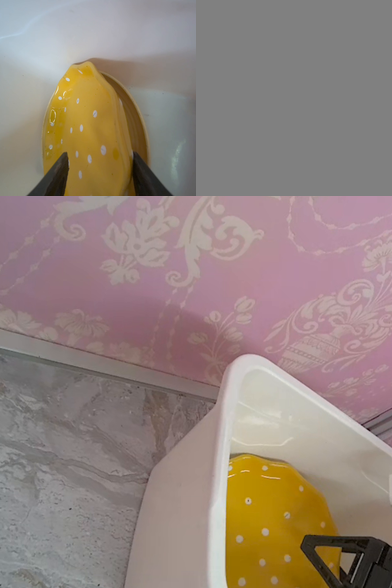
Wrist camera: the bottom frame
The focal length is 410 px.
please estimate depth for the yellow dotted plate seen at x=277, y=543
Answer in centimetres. 44.6
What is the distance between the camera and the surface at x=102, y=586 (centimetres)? 39.2
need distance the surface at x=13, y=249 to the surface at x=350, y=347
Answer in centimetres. 40.8
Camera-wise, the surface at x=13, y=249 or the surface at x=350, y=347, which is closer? surface at x=13, y=249
